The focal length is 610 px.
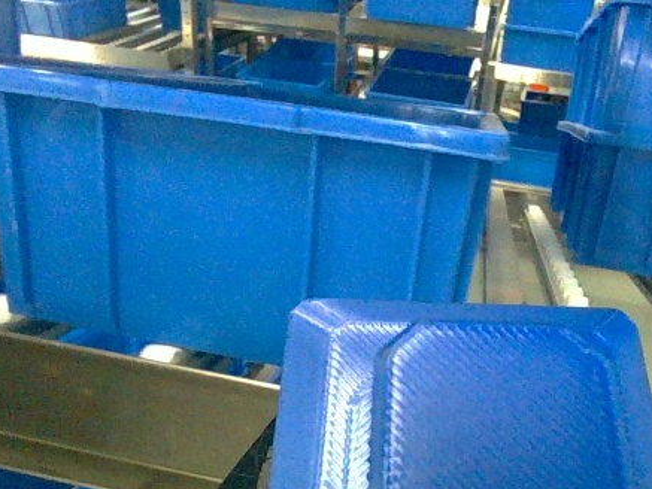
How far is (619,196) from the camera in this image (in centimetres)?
72.2

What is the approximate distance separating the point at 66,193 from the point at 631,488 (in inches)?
16.27

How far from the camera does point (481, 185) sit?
0.354m

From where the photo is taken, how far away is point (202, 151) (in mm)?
378

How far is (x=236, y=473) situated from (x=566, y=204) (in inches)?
31.73

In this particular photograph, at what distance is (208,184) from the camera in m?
0.383

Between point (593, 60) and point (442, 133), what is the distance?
0.583 meters

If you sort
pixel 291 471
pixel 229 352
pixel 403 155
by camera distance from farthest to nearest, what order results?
pixel 229 352 → pixel 403 155 → pixel 291 471

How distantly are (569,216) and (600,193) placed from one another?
0.209 feet

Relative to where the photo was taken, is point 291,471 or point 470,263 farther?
point 470,263

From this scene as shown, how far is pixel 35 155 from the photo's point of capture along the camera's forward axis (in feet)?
1.364

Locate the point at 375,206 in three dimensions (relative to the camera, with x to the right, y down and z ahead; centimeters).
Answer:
(2.9, -2.2, 35.9)

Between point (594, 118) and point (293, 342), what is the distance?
76.0cm

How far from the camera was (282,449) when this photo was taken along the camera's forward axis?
0.213 feet

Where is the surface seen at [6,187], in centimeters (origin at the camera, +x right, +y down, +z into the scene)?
(-21.0, -3.7, 42.9)

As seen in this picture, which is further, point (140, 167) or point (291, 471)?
point (140, 167)

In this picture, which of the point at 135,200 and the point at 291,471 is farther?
the point at 135,200

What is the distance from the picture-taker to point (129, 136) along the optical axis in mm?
391

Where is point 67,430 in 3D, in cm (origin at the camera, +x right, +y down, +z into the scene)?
(-15.9, 11.6, 38.2)

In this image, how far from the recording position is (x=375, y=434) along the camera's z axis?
0.198 feet

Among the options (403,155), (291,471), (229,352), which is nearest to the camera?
(291,471)

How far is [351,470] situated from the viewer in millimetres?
60

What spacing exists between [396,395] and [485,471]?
1.2 cm
